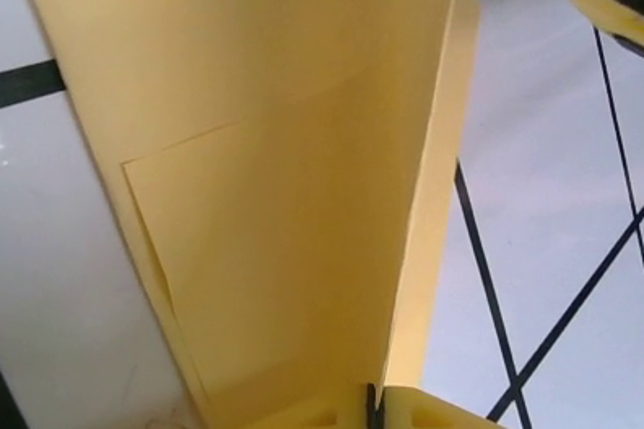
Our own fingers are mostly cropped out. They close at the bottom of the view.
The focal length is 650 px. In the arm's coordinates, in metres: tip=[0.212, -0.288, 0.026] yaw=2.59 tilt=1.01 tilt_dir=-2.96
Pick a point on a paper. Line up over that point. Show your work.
Paper: at (257, 38)
Spot straight below the gripper: (293, 404)
Gap right in the image: about -0.010 m
Gap up in the image: about 0.058 m
Image right, in the arm's axes = (cos(yaw), sin(yaw)) = (cos(2.59), sin(2.59)) = (-0.852, 0.524)
Image up, in the arm's axes = (-sin(yaw), cos(yaw)) = (-0.524, -0.852)
Move = gap right * image right + gap up * image up = -0.010 * (-0.852, 0.524) + 0.058 * (-0.524, -0.852) = (-0.022, -0.055) m
New position = tip + move = (0.212, -0.288) + (-0.022, -0.055) = (0.190, -0.343) m
Distance to move = sqrt((-0.022)^2 + (-0.055)^2) = 0.059 m
Lined up before moving (within 0.02 m)? 0.059 >= 0.02, so no
